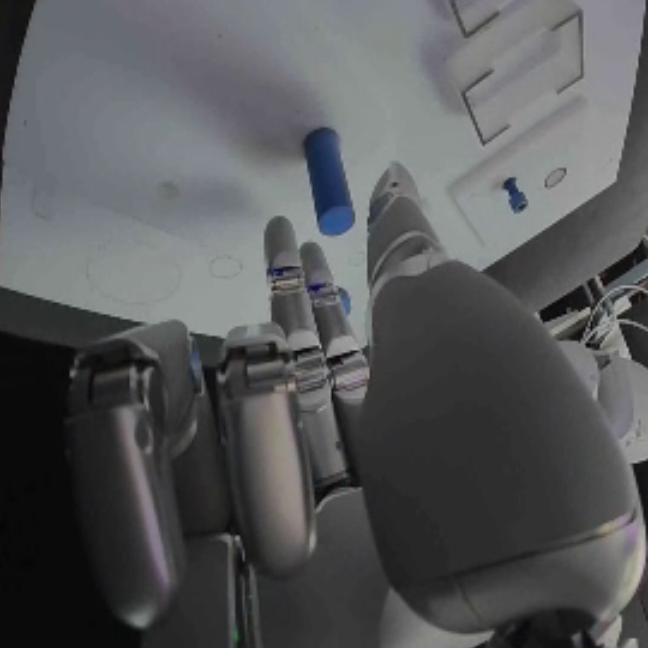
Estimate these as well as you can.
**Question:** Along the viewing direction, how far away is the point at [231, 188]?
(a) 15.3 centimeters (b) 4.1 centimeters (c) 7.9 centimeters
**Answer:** a

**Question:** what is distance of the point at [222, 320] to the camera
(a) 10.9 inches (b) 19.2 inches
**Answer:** a

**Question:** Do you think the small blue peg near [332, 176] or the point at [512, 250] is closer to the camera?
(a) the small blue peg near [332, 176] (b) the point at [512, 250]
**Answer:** a

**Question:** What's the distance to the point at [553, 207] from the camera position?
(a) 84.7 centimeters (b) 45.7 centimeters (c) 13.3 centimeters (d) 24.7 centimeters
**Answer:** d

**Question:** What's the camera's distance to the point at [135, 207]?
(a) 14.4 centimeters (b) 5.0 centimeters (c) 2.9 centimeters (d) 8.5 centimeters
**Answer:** a

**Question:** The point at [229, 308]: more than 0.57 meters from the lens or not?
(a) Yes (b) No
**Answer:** b

